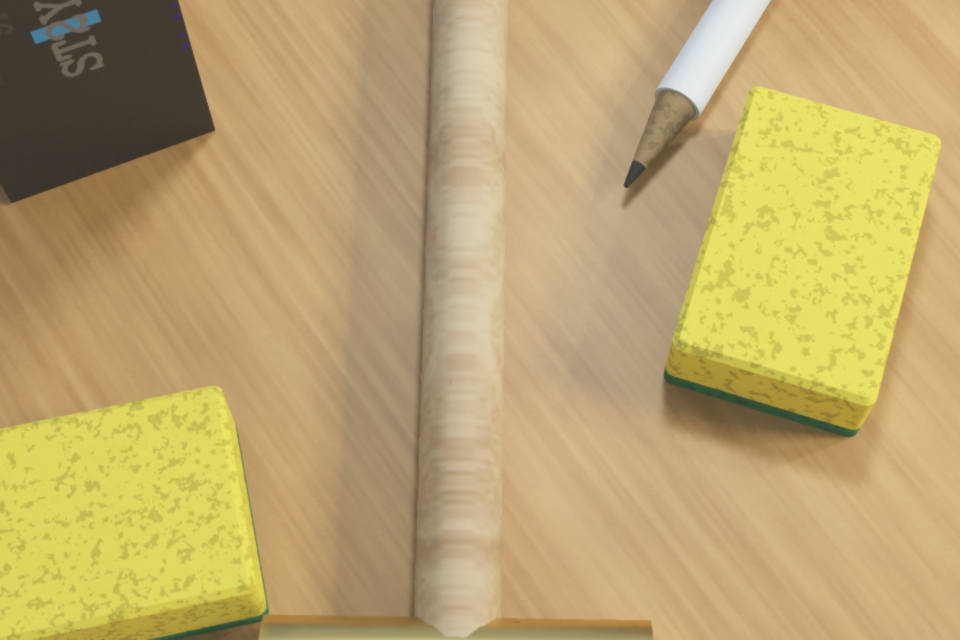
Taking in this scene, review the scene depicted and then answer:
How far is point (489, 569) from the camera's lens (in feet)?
1.61

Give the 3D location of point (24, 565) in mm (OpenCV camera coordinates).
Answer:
(-127, 68, 478)

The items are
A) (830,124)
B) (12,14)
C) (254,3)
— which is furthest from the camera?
(254,3)

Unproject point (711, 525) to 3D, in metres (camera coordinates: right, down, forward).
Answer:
(0.070, 0.062, 0.519)

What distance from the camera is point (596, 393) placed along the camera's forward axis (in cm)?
53.7

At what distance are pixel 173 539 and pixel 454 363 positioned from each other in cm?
9.7

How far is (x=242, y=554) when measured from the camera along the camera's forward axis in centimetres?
48.0

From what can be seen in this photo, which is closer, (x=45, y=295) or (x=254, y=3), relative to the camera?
(x=45, y=295)

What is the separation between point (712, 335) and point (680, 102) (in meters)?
0.09

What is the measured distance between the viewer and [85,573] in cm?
47.7

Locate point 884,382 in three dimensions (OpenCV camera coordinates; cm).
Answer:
(12.6, 2.0, 53.8)

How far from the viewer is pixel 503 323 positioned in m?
0.53

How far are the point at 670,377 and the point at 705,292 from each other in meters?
0.03

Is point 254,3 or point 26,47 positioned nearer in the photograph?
point 26,47

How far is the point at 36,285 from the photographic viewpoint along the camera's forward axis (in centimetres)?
55.2

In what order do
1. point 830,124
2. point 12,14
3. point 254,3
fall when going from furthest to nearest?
1. point 254,3
2. point 830,124
3. point 12,14

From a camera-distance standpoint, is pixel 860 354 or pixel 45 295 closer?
pixel 860 354

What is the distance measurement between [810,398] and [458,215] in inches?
4.75

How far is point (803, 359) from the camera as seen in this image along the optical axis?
50.8cm

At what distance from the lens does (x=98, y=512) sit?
484 millimetres

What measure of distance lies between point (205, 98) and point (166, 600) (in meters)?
0.17

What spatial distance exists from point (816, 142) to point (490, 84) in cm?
10.5

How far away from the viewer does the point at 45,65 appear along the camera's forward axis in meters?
0.51
